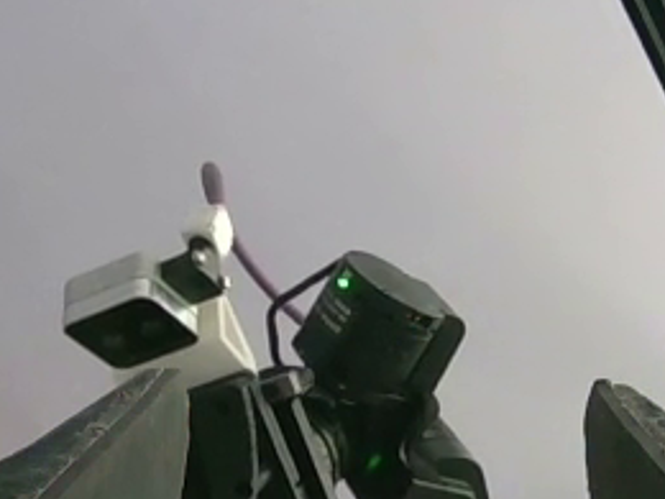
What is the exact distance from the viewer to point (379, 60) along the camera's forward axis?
94.3cm

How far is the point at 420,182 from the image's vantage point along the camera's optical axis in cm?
96.0

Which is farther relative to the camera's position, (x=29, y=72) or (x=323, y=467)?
(x=29, y=72)

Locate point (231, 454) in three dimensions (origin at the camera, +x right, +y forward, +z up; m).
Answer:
(-0.038, 0.381, -0.077)

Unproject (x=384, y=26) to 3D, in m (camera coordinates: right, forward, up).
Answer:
(0.050, 0.940, 0.207)

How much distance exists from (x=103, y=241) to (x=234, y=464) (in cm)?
56.6

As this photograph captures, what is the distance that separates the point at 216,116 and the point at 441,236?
24.1 cm

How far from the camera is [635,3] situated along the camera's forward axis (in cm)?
327.6

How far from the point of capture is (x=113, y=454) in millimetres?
112

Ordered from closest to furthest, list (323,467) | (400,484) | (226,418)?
(226,418), (323,467), (400,484)

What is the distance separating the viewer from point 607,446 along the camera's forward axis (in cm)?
13.1

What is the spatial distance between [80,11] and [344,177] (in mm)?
275

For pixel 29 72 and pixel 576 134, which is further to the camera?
pixel 576 134

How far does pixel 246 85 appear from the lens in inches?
36.38

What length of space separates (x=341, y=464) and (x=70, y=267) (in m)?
0.501

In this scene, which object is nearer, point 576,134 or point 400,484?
point 400,484

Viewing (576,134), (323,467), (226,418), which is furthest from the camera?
(576,134)

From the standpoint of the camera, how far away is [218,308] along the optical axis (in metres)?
0.417

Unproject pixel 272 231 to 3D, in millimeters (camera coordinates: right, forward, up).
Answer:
(-55, 940, 16)

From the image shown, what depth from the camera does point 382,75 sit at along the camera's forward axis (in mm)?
944

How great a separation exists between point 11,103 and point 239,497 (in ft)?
2.010

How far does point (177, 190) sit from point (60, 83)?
0.137 m

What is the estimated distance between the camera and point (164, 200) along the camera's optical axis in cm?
92.1
